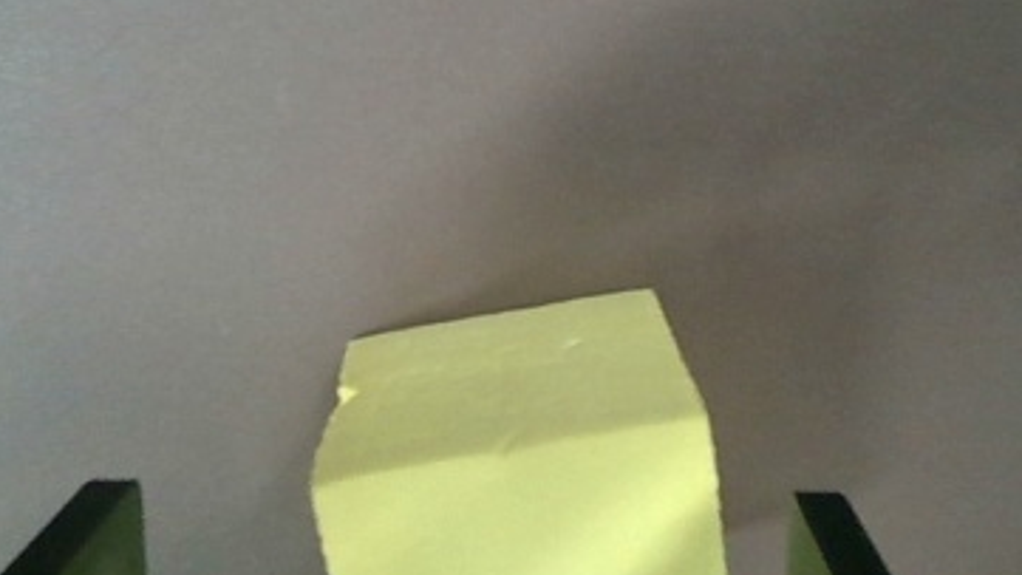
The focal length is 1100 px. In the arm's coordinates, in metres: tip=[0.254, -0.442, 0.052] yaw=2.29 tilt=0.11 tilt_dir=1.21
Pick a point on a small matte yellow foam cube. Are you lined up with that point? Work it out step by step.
Small matte yellow foam cube: pixel (527, 553)
Going straight down, the gripper lands at: (466, 539)
Gap right in the picture ≈ 0.009 m
Gap up in the picture ≈ -0.003 m
Picture right, in the arm's axes = (cos(yaw), sin(yaw)) = (cos(2.29), sin(2.29)) = (-0.659, 0.752)
Picture up, in the arm's axes = (-sin(yaw), cos(yaw)) = (-0.752, -0.659)
Move = gap right * picture right + gap up * picture up = 0.009 * (-0.659, 0.752) + (-0.003) * (-0.752, -0.659) = (-0.004, 0.009) m
Target = tip + move = (0.254, -0.442) + (-0.004, 0.009) = (0.250, -0.433) m
Length of the move = sqrt((-0.004)^2 + 0.009^2) = 0.010 m
Lined up (within 0.02 m)? 0.010 < 0.02, so yes
